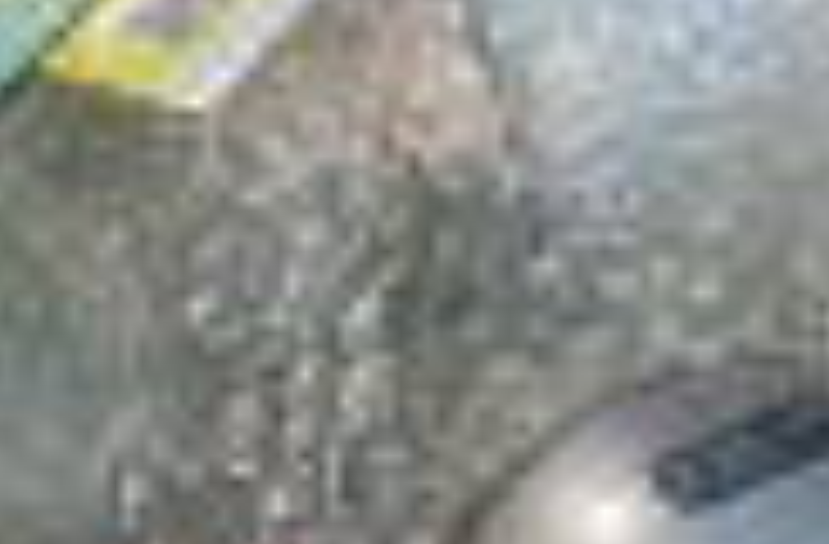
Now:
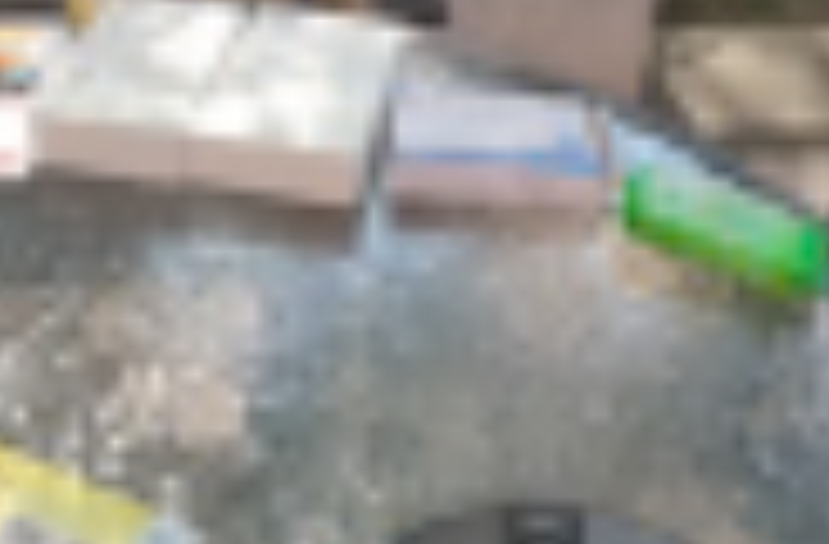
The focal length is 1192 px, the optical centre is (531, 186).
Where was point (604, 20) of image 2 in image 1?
out of view
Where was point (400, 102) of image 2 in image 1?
out of view
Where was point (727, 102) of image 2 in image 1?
out of view
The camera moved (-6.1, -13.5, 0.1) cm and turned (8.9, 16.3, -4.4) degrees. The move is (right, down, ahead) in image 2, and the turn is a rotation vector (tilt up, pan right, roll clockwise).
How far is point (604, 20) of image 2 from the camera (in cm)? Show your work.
Same point in image 1: out of view, so can't triangulate
Depth: about 196.7 cm
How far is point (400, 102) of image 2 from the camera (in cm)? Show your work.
Same point in image 1: out of view, so can't triangulate
Depth: about 56.1 cm
